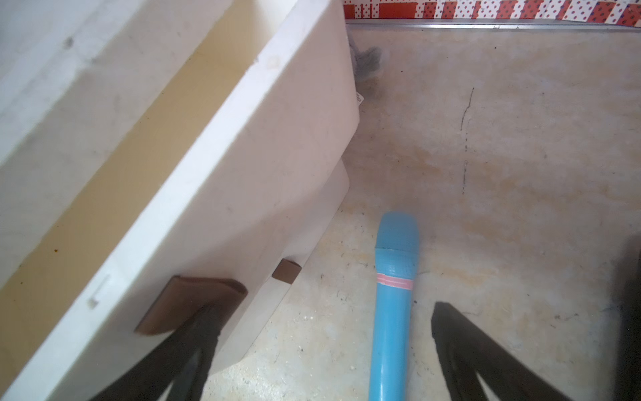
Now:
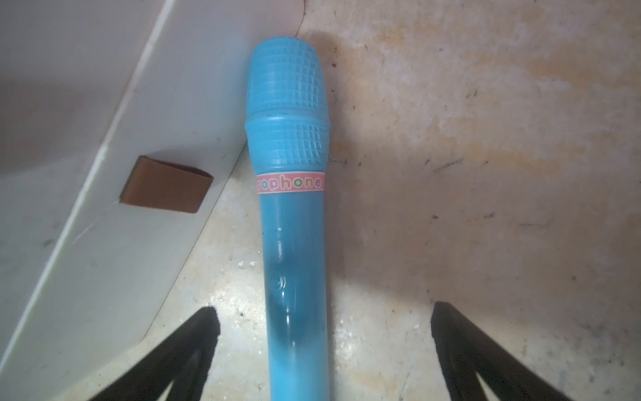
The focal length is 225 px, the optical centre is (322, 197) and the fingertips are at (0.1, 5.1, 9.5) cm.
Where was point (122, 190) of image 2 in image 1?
[273, 272]
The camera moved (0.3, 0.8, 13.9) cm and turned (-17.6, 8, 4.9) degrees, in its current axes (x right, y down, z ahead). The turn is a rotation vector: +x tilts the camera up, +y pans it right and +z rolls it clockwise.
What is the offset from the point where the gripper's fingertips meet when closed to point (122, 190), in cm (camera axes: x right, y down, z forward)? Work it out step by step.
In image 1: (273, 272)
Lens distortion: small
Without the rotation = (273, 272) rotated by (17.6, -8, -4.9) degrees = (246, 207)
Disparity in x = 246 − 122 = 124 px
Pixels from centre = 246 − 322 = -76 px
Depth = (focal length × move right − pixels from centre × move ahead) ÷ disparity = (225 × 0.3 − (-76) × 13.9) ÷ 124 = (67.5 − (-1056.4)) ÷ 124 = 1123.9 ÷ 124 = 9.1 cm
Right of the camera = (x − centre x) × depth ÷ focal length = (122 − 322) × 9.1 ÷ 225 = -8.1 cm
Down from the camera = (y − centre y) × depth ÷ focal length = (190 − 197) × 9.1 ÷ 225 = -0.3 cm
Offset = (right, down, depth) − fingertips = (-8.1, -0.3, 9.1) − (0.1, 5.1, 9.5) = (-8.2, -5.4, -0.4) cm
Between the fingers? no
